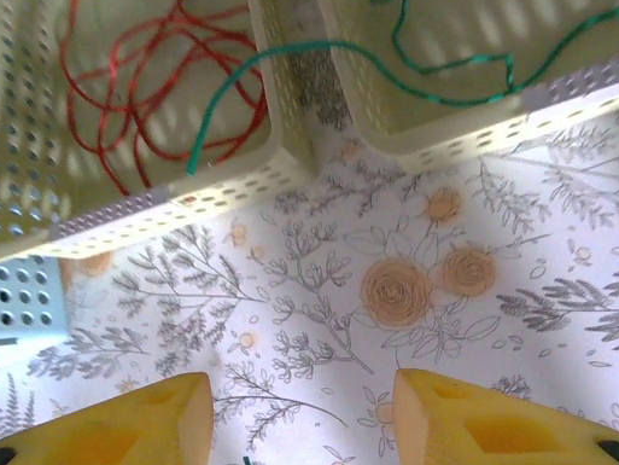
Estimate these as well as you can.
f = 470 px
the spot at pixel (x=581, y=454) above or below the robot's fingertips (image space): below
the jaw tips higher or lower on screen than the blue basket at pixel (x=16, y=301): lower
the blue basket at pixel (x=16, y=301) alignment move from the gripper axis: 18.3 cm to the left and 10.8 cm down
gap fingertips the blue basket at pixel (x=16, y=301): 28.1 cm
